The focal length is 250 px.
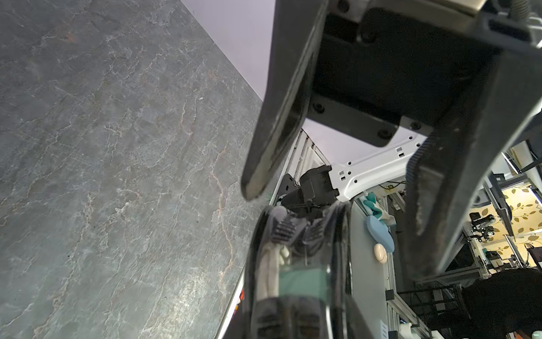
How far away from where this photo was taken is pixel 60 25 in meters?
0.378

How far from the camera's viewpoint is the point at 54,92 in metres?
0.335

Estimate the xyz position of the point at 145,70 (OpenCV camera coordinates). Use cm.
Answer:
(-21.4, -15.9, 44.9)

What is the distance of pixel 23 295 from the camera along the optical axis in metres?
0.245

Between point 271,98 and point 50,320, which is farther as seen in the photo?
point 50,320

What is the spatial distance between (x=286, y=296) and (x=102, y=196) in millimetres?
335

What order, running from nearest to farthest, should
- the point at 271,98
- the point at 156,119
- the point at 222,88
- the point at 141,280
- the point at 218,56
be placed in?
the point at 271,98 < the point at 141,280 < the point at 156,119 < the point at 222,88 < the point at 218,56

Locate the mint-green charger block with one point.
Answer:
[303,279]

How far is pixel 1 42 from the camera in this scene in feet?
1.045

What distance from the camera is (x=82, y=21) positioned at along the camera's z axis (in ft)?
1.321

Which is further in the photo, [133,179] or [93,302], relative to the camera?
[133,179]

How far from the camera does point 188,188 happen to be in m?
0.412

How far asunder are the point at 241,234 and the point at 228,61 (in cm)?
42.5

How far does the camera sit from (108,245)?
1.007ft

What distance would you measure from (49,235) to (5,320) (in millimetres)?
72

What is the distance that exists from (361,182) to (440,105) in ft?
1.053

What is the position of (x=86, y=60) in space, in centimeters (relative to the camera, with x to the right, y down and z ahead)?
(-26.4, -14.7, 38.3)

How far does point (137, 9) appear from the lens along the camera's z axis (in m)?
0.496
